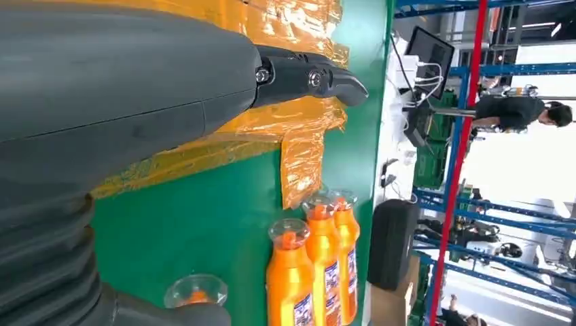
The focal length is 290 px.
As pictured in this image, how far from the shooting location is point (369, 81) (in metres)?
0.710

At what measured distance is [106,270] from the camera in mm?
251

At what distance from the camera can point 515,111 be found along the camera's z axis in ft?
9.486
